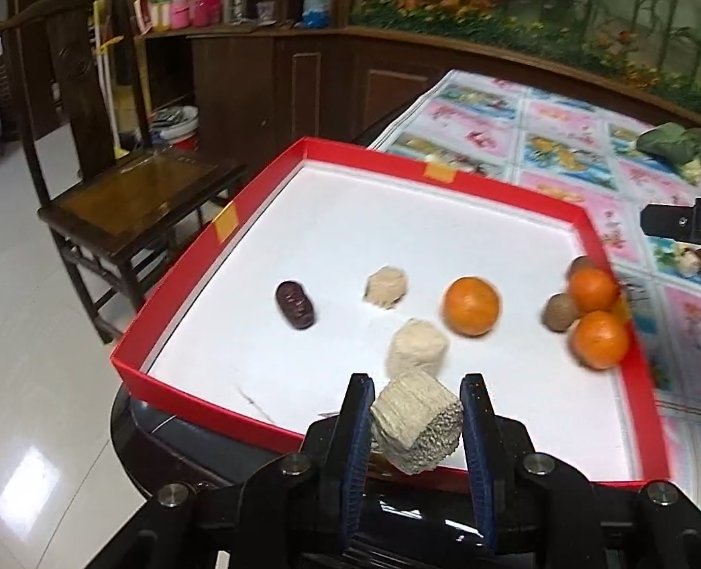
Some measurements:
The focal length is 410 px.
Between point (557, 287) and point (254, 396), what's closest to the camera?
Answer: point (254, 396)
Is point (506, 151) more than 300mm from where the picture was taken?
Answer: yes
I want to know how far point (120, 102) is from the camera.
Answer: roughly 1705mm
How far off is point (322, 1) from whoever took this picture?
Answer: roughly 1230mm
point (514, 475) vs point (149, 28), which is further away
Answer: point (149, 28)
